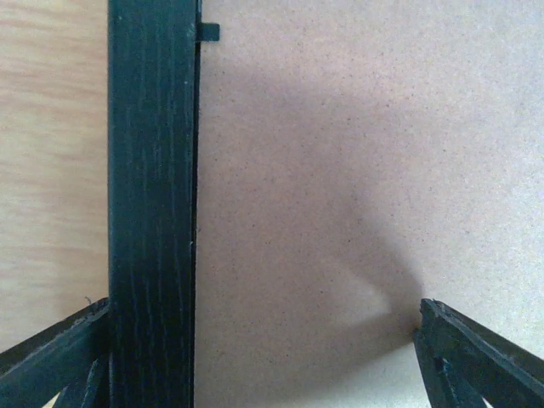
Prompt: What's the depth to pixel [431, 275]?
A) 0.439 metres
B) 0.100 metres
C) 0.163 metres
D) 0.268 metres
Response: B

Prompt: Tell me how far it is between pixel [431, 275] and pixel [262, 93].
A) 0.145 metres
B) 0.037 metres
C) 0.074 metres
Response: C

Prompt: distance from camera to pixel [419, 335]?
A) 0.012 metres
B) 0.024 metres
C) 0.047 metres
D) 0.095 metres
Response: D

